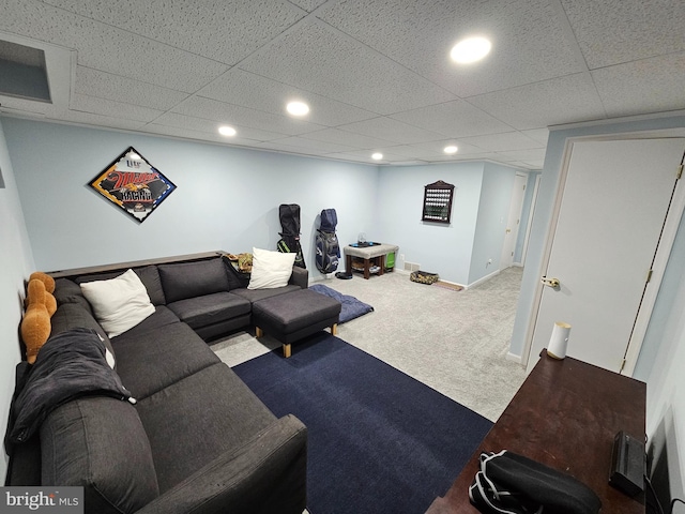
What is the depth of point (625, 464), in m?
0.910
